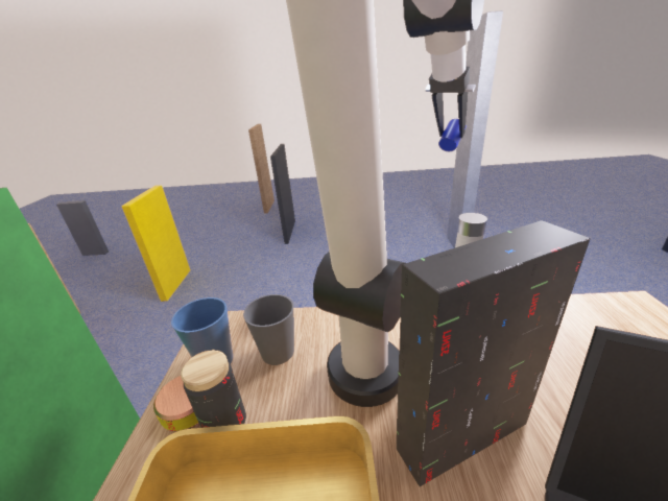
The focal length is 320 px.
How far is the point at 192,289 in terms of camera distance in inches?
96.34

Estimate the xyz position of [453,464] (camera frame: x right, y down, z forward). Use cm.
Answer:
(15.3, 27.5, 41.6)

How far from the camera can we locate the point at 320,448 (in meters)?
0.445

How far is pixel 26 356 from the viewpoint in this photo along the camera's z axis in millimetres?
635

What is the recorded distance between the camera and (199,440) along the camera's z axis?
1.397 feet

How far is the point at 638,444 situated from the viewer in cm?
32.1

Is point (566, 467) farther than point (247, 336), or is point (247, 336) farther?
point (247, 336)

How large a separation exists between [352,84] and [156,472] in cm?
49.5

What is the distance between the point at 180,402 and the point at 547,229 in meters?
0.548

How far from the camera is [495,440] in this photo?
17.30 inches

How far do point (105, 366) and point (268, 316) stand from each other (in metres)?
0.541

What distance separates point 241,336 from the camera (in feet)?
2.173

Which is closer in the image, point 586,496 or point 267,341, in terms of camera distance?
point 586,496

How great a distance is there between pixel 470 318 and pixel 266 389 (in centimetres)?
38.7

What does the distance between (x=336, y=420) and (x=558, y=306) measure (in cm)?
29.7

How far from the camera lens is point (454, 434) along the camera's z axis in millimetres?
380

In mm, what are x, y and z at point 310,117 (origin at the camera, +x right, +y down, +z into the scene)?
(-23, -130, 317)

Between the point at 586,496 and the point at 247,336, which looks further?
the point at 247,336

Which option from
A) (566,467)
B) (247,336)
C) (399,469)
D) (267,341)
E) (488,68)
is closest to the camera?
(566,467)

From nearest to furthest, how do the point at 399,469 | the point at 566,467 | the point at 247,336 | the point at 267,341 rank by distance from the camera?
the point at 566,467, the point at 399,469, the point at 267,341, the point at 247,336

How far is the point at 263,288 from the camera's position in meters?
2.390

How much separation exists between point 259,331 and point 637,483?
49.2 cm

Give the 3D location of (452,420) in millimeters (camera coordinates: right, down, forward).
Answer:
(132, 189, 362)
